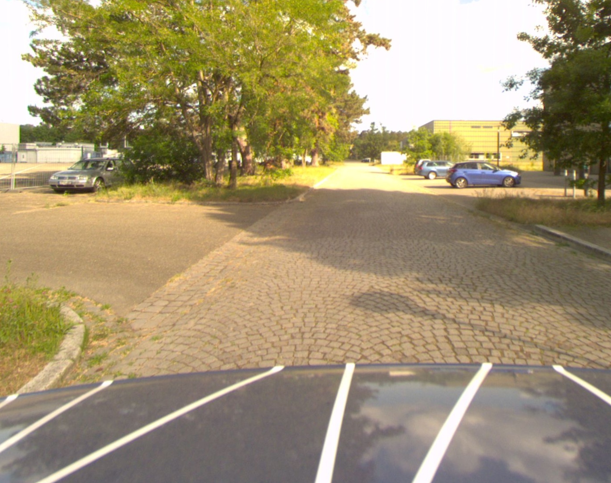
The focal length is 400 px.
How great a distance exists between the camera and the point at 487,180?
67.8 feet

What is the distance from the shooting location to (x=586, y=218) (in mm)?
8559

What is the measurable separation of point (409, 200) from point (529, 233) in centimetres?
729

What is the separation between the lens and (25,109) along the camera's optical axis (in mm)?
19883

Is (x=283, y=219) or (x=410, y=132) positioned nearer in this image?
(x=283, y=219)

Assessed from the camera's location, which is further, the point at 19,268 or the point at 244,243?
the point at 244,243

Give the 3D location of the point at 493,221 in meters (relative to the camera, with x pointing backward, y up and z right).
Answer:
(-11.05, 0.55, 5.40)

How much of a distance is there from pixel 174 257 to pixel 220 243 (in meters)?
1.19

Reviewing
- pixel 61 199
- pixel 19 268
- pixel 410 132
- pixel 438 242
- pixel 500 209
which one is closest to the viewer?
pixel 19 268

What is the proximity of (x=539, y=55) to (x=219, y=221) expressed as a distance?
34.3ft

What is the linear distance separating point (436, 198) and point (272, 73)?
29.2 feet

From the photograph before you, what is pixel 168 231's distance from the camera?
9559mm

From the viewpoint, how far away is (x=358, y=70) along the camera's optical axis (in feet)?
40.9

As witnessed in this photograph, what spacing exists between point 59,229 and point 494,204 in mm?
11413

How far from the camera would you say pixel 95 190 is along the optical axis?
17147mm

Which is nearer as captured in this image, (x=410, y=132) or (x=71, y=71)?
(x=71, y=71)

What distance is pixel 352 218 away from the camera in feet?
35.9

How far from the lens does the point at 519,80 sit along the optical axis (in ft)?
32.3

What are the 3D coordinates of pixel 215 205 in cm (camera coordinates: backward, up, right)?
(-1386, 124, -289)

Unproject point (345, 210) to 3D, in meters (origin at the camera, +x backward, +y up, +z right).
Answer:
(-12.81, 0.99, 1.34)

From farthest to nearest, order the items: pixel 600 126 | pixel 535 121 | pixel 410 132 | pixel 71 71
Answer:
pixel 410 132
pixel 71 71
pixel 535 121
pixel 600 126

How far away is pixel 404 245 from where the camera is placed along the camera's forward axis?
303 inches

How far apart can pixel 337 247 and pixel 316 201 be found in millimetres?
8813
